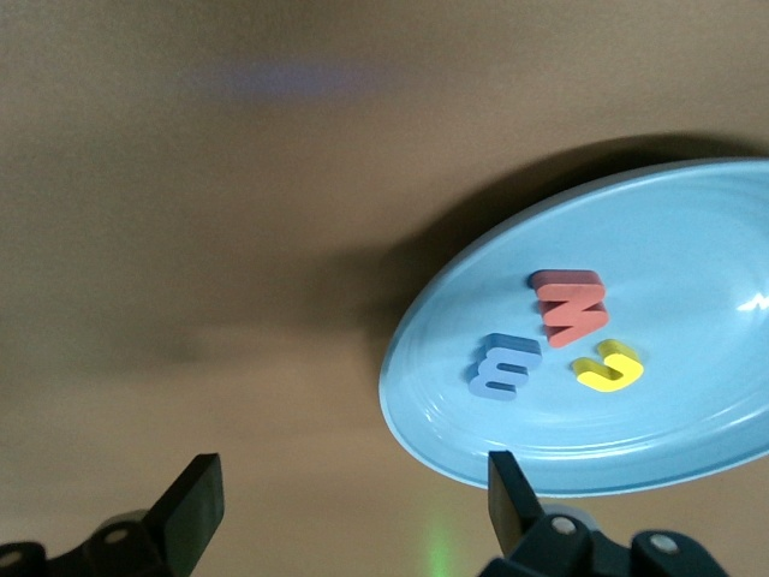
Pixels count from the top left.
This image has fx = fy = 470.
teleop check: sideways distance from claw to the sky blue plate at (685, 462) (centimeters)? 16 cm right
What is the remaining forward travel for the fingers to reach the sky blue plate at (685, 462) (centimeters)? Approx. 6 cm
